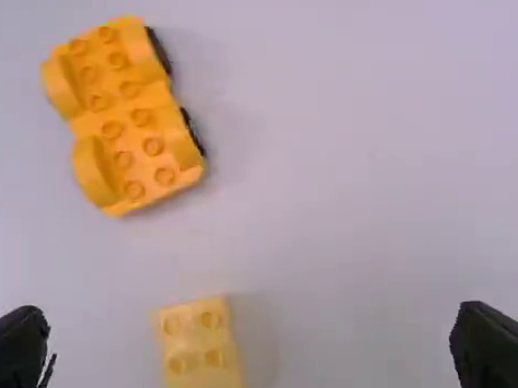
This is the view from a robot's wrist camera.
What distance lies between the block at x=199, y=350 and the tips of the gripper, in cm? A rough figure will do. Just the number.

11

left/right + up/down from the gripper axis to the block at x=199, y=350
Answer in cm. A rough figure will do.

2 to the left / 8 down

